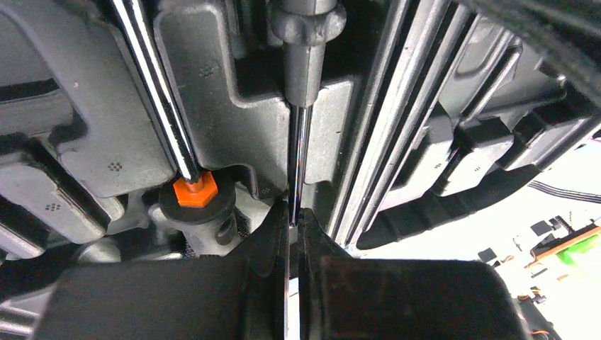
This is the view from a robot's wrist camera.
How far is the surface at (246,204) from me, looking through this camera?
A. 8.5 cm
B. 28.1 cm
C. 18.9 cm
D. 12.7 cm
D.

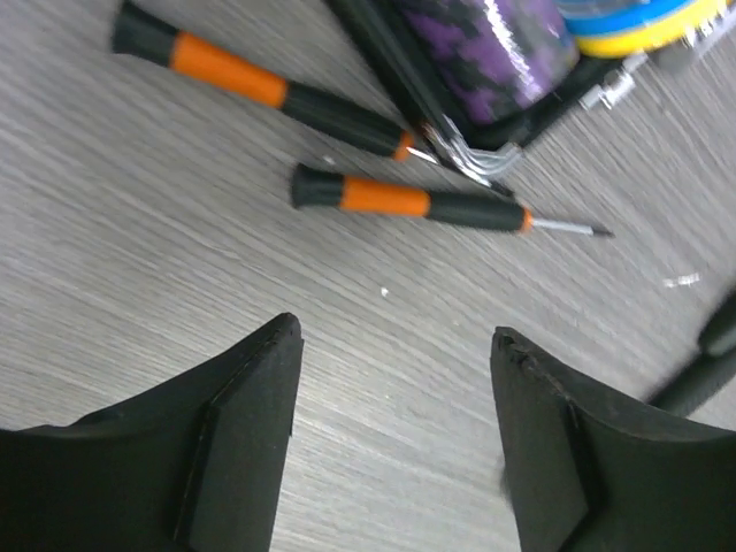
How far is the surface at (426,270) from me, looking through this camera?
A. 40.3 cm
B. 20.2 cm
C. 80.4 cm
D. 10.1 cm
B.

